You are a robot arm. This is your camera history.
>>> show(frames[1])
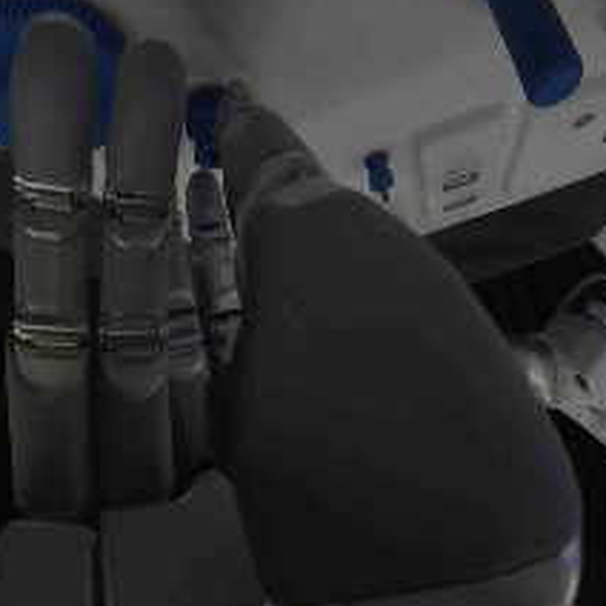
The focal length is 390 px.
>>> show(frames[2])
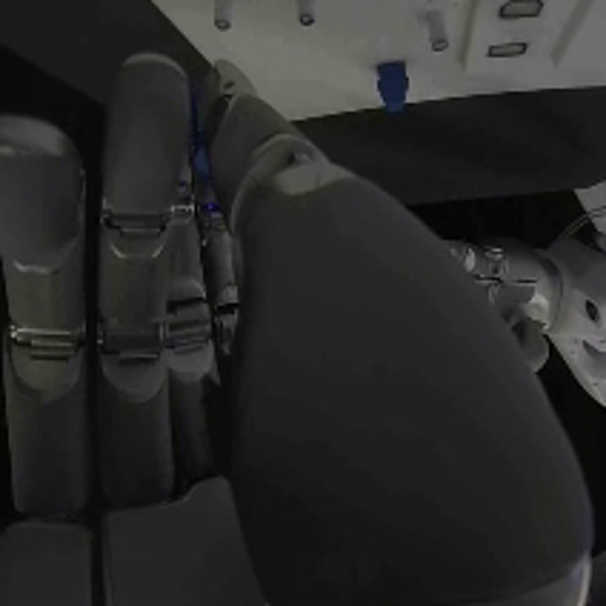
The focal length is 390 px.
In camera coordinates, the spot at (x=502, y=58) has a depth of 19.9 centimetres.
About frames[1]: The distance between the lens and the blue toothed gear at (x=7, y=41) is 7.7 centimetres.
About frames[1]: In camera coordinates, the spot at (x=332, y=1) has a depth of 9.2 centimetres.
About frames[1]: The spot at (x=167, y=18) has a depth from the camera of 10.0 centimetres.
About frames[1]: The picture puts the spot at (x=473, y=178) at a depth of 22.8 centimetres.
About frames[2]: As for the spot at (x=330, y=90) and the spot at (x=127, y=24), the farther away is the spot at (x=330, y=90).
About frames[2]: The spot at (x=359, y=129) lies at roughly 33.5 centimetres from the camera.
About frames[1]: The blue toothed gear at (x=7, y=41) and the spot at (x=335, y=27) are 9.7 centimetres apart.
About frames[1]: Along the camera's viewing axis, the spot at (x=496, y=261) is 52.7 centimetres out.
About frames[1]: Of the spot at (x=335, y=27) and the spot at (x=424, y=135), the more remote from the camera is the spot at (x=424, y=135).
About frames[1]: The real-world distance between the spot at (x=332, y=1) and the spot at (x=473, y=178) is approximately 17.0 centimetres.
